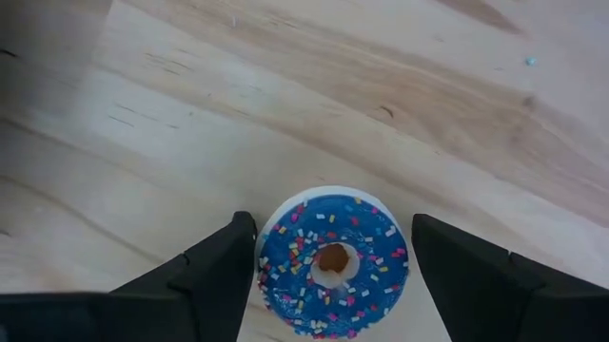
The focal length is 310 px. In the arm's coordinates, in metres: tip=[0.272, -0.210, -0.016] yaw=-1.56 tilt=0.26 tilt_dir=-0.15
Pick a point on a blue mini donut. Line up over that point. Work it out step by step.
Blue mini donut: at (328, 313)
Spot straight below the gripper: (336, 225)
Error right in the picture ≈ -0.005 m
Error up in the picture ≈ -0.019 m
Picture right, in the arm's axes = (cos(yaw), sin(yaw)) = (cos(-1.56), sin(-1.56)) = (0.011, -1.000)
Picture up, in the arm's axes = (-sin(yaw), cos(yaw)) = (1.000, 0.011)
Move = error right · picture right + error up · picture up = -0.005 · (0.011, -1.000) + (-0.019) · (1.000, 0.011) = (-0.019, 0.005) m
New position = tip + move = (0.272, -0.210) + (-0.019, 0.005) = (0.253, -0.205) m
Distance to move = √((-0.019)² + 0.005²) = 0.01965 m
Lined up before moving (within 0.02 m)? 0.01965 < 0.02, so yes
